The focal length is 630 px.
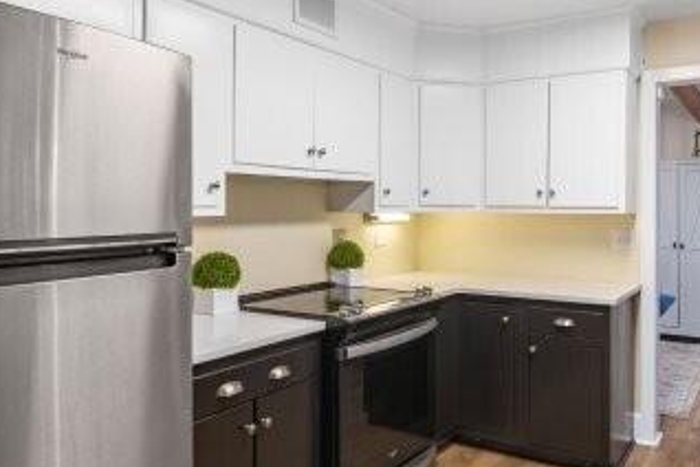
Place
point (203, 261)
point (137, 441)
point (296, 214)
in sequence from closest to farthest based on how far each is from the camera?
point (137, 441) < point (203, 261) < point (296, 214)

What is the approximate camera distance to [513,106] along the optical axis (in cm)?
351

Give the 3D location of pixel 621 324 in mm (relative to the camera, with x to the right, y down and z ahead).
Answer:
(1430, 478, 3125)

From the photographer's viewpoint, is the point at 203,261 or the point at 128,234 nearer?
the point at 128,234

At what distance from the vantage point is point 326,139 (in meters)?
2.98

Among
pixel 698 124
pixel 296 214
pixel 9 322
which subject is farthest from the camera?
pixel 698 124

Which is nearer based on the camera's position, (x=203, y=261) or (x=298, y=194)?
(x=203, y=261)

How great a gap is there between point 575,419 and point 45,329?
2.52 m

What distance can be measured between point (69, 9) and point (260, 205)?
1348 millimetres

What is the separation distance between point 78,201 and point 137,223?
0.15 meters

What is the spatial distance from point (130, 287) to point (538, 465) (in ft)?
8.08

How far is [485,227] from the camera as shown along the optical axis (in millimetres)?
4019

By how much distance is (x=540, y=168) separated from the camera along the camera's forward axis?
3.41 metres

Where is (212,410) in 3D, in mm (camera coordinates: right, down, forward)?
(-410, 546, 2010)

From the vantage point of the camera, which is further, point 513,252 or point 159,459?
point 513,252

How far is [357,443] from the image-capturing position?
2.53 metres

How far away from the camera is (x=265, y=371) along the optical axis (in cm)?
220

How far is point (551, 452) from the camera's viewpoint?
10.3ft

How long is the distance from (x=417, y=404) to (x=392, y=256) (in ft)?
4.32

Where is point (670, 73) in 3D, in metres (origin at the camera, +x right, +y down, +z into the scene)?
(1.79, -0.89, 3.27)

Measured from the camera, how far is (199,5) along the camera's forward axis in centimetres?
236

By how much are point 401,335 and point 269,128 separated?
3.45ft

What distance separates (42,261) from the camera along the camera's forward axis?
1421 mm
